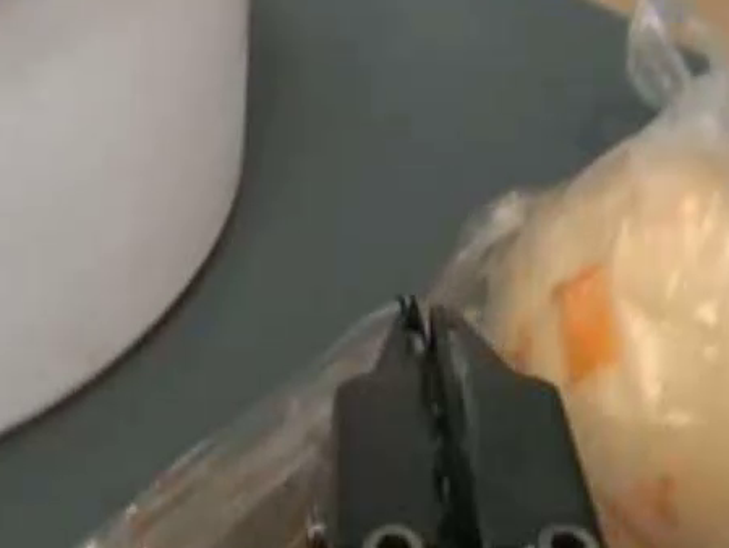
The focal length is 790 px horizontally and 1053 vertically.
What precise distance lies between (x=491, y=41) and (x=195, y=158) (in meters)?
0.139

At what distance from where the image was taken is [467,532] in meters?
0.095

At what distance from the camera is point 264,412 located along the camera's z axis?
18.9 cm

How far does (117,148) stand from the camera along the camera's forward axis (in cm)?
17.3

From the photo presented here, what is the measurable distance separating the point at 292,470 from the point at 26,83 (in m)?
0.081

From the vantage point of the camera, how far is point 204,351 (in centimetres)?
20.5

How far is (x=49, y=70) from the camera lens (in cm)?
15.0

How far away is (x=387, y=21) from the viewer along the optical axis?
314 millimetres

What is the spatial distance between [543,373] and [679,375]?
2.5 cm

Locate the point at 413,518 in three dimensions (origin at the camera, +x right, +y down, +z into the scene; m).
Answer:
(0.006, 0.023, 0.097)

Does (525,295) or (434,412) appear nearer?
(434,412)

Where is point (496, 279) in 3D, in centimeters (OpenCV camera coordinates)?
(2.9, 0.1, 17.2)

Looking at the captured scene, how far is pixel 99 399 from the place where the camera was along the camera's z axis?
196 millimetres

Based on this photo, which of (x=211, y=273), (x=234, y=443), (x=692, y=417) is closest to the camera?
(x=692, y=417)

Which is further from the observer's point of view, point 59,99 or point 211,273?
point 211,273

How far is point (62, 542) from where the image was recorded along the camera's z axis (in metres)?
0.171

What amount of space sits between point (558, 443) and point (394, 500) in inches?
0.91

